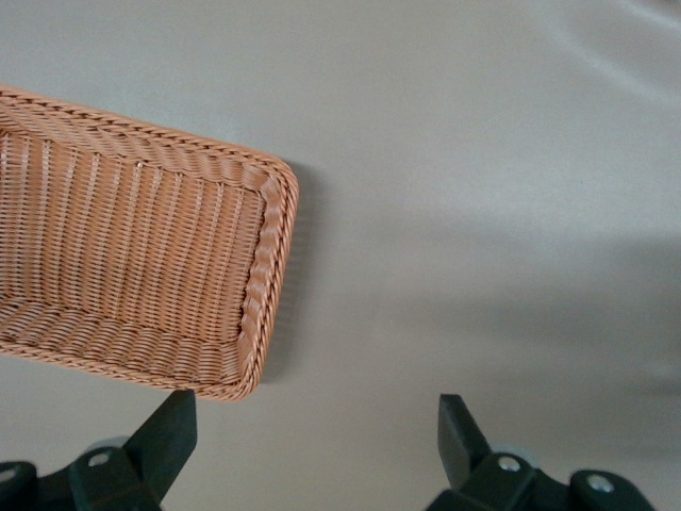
Is the brown basket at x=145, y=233 located at the right of the gripper, in this picture?
=> no
Say whether I should move up or down, in my camera's view, to point at the brown basket. Answer in a sentence.
=> From the wrist cam's viewpoint, getting the tool on the brown basket means going up.
how far ahead of the gripper tips is the brown basket along its axis
Answer in a sentence.
=> The along-axis distance from the fingertips to the brown basket works out to 279 mm.
